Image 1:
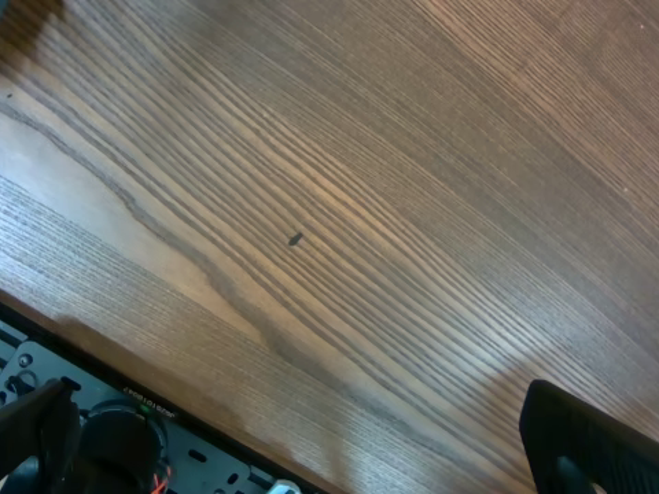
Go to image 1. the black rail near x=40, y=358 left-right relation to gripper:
left
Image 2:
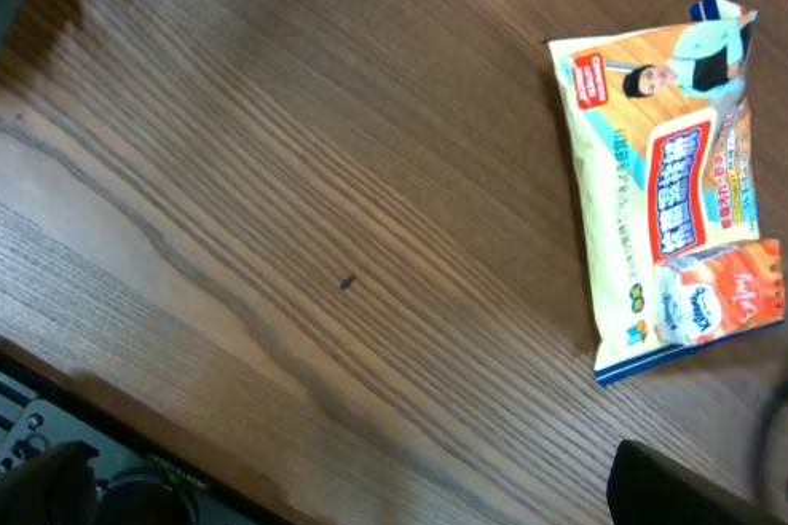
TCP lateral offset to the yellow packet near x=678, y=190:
right 20.4 cm
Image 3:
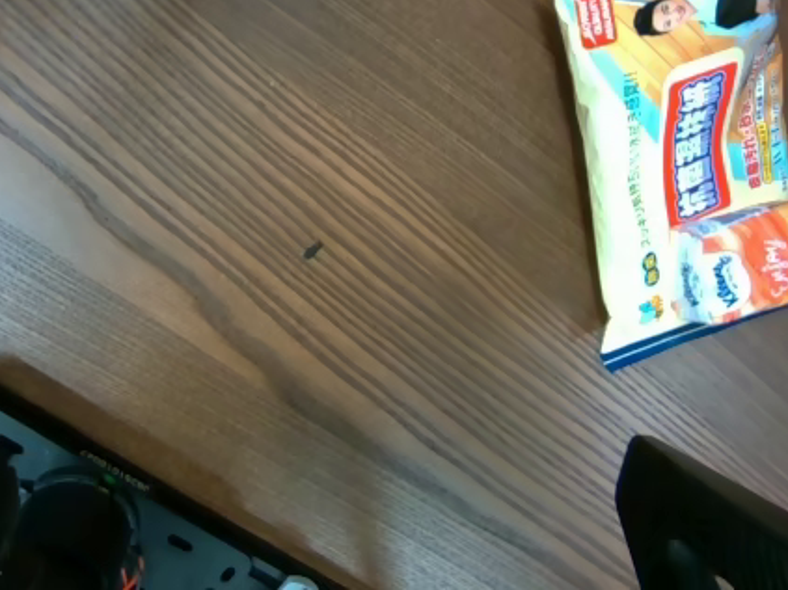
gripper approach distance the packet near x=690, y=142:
24.5 cm
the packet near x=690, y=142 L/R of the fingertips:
right
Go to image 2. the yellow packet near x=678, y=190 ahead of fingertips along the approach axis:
24.5 cm
